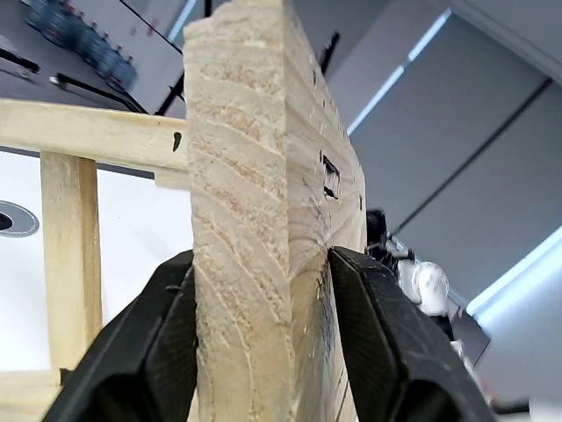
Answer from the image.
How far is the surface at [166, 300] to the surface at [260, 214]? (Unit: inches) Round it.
My estimate is 1 in.
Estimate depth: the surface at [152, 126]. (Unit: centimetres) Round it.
It's 10 cm away.
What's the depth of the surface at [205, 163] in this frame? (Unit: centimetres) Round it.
Around 7 cm.
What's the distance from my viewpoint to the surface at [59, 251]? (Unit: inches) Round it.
Roughly 5 in.
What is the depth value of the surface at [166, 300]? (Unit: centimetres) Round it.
Its depth is about 6 cm.
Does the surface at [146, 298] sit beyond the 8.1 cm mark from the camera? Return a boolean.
False
